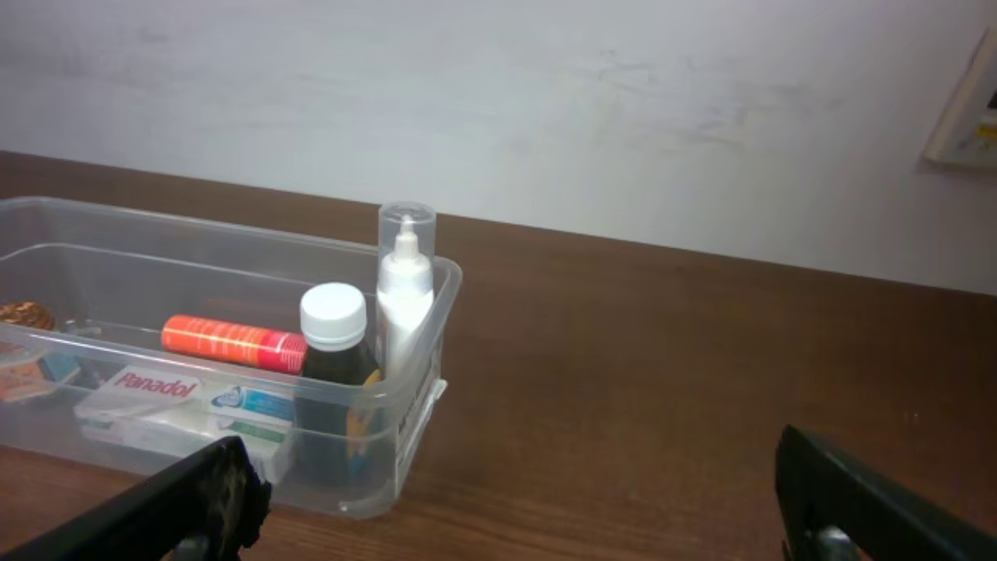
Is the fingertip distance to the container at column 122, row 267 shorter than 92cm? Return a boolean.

True

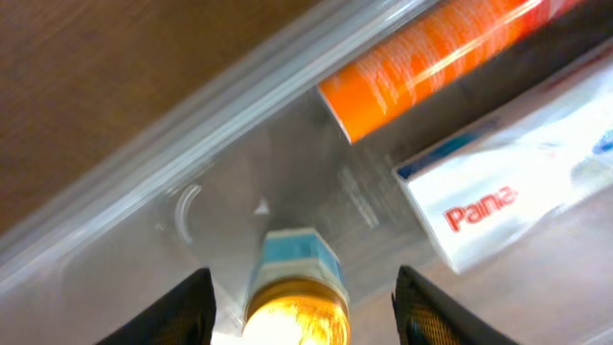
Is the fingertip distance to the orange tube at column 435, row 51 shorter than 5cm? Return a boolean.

False

